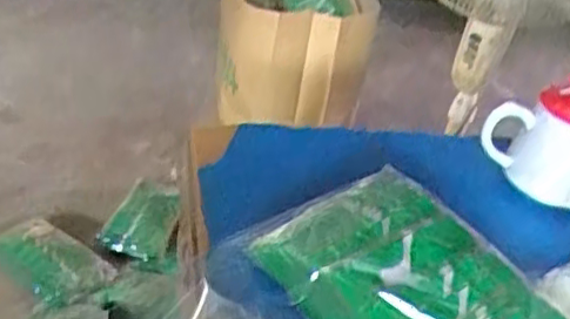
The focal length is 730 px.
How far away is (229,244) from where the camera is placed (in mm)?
566

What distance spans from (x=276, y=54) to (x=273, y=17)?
5.6 centimetres

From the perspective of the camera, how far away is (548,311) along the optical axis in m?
0.522

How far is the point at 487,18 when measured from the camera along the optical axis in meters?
1.170

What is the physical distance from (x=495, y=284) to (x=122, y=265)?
104.7cm

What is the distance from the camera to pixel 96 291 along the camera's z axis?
1.437 meters

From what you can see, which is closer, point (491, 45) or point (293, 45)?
point (293, 45)

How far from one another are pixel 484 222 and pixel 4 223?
3.452ft

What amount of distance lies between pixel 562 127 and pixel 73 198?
1158 mm

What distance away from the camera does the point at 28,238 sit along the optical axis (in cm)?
144.6

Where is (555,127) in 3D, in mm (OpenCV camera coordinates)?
(232, -27, 654)

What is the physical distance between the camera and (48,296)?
147.1 centimetres

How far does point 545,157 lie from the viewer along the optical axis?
26.28 inches

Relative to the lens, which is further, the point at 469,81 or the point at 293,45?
the point at 469,81

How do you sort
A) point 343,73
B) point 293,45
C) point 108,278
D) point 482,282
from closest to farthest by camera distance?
point 482,282
point 293,45
point 343,73
point 108,278

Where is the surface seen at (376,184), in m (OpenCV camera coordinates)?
(0.074, 0.021, 0.604)

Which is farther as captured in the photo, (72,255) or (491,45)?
(72,255)

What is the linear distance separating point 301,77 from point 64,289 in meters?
0.704

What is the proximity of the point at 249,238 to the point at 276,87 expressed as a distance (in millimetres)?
598

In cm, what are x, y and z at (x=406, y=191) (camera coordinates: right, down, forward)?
(9.7, 2.6, 59.8)

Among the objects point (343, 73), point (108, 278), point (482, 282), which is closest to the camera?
point (482, 282)

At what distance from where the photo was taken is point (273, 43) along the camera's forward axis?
3.450 ft

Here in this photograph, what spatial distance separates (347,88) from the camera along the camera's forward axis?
1.208 m
